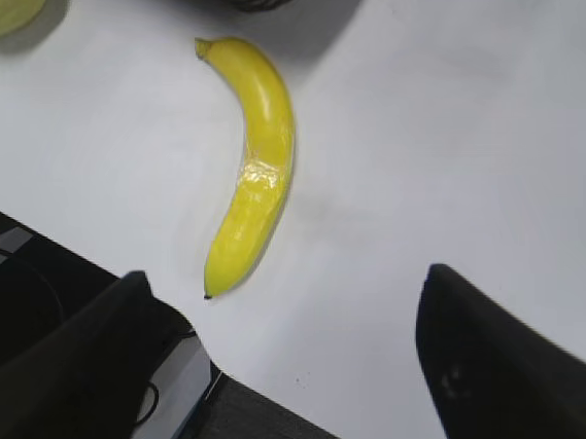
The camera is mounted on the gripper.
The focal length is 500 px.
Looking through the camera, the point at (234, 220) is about 13.2 inches away.
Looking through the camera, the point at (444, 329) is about 4.1 inches away.
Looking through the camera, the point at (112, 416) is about 3.8 inches away.
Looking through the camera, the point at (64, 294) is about 25.4 inches away.
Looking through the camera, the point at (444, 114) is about 14.1 inches away.
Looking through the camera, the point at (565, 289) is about 14.3 inches away.
